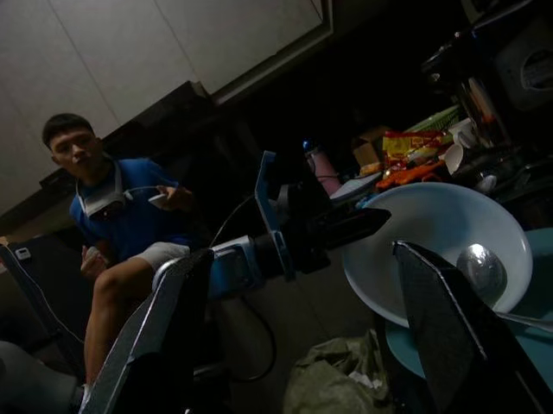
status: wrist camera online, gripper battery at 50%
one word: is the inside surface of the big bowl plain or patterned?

Plain

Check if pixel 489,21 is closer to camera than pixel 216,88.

yep

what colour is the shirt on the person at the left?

Blue

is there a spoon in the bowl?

Yes, a metal spoon is resting in the bowl.

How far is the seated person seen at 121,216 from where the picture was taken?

1.191 m

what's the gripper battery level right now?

The gripper battery is at 50%.

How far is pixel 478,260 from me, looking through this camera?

0.317 m

